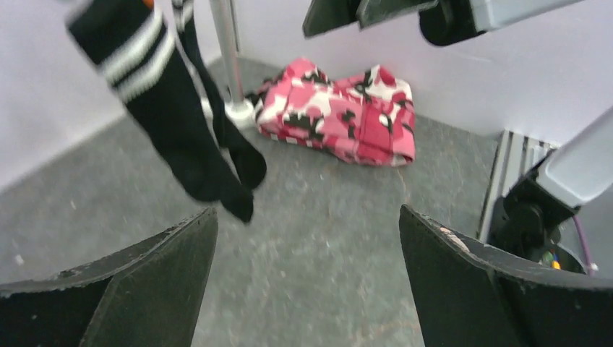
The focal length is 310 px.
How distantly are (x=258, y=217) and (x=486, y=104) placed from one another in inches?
20.70

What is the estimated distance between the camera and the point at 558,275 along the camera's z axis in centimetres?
7.0

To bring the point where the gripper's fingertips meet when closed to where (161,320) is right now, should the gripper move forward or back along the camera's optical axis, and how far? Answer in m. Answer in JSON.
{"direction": "back", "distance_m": 0.057}

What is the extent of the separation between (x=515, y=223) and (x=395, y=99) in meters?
0.36

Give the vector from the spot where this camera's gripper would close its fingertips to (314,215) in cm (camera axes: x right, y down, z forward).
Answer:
(0.7, 4.7, 35.2)

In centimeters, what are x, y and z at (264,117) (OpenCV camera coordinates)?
(-8.6, -10.5, 57.6)

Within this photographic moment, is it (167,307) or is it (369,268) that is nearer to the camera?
(167,307)

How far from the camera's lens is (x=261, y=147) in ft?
1.97

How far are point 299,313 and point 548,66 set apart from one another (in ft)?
1.98

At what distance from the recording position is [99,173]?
1.782 feet

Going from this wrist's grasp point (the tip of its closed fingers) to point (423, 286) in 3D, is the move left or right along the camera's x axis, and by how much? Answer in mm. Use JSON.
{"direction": "right", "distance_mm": 43}

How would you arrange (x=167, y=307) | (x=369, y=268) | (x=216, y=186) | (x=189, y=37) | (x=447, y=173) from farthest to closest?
1. (x=447, y=173)
2. (x=369, y=268)
3. (x=216, y=186)
4. (x=189, y=37)
5. (x=167, y=307)

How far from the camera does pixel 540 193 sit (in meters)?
0.36

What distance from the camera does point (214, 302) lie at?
1.322 ft

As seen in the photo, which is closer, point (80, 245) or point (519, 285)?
point (519, 285)

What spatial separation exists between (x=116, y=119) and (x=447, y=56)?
69.3cm

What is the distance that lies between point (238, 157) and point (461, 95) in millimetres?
533

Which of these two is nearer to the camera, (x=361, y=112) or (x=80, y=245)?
(x=80, y=245)

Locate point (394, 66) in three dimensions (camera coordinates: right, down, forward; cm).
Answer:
(18.5, -24.3, 69.8)

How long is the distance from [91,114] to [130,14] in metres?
0.54

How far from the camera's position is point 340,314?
39.9 centimetres

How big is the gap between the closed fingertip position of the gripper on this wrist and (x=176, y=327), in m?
0.07

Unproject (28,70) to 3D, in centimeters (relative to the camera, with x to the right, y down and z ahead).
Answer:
(-46.4, -17.1, 50.7)

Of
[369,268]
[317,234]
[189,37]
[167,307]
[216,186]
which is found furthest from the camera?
[317,234]

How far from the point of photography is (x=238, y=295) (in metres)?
0.41

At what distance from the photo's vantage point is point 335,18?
0.33 m

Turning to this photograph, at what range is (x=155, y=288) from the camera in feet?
0.29
